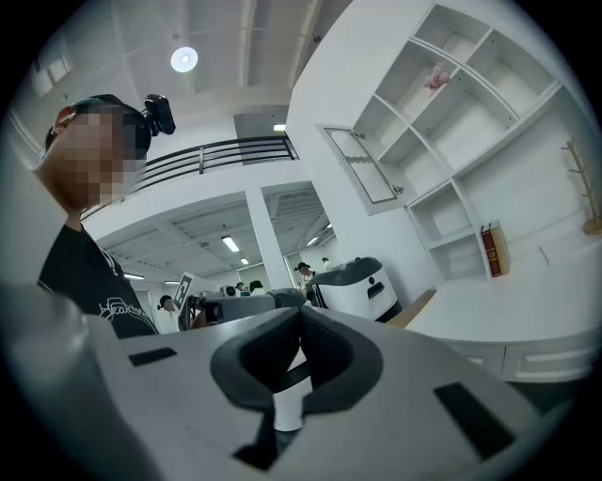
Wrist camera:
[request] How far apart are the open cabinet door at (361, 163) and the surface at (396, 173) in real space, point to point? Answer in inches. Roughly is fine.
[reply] approx. 11 inches
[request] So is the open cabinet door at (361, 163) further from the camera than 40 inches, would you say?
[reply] no
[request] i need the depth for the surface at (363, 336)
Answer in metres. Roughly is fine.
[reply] approx. 0.06 metres
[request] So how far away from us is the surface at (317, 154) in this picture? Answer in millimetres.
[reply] approx. 1723 millimetres
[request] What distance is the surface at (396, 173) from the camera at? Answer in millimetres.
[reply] approx. 743 millimetres
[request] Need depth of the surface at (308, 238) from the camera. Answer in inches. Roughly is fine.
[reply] approx. 206 inches
